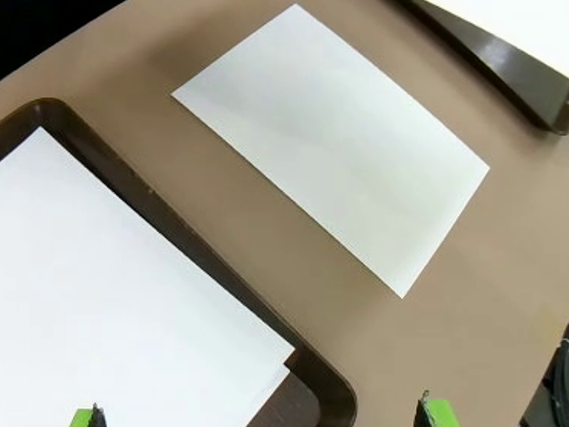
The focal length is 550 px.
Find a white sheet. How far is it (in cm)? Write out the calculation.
Location: (301, 104)
Edge pixels: (235, 46), (446, 232)
Apparent size = sqrt((446 - 235)^2 + (232 - 46)^2) = 281 px
True size: about 29.6 cm
Depth = focal length * true size / apparent size = 550 * 29.6 / 281 = 57.9 cm
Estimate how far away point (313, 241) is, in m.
0.50
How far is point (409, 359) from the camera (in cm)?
48.1
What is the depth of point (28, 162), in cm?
45.7
